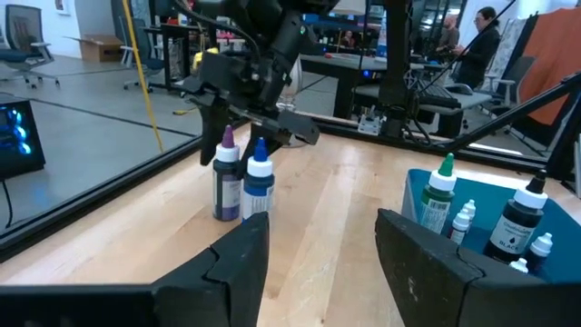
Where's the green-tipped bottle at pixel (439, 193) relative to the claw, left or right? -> I'm going with right.
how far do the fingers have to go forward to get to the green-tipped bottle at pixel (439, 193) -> Estimated 201 millimeters.
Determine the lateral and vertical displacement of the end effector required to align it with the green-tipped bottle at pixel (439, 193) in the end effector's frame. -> Move 153 millimeters to the right and 84 millimeters down.
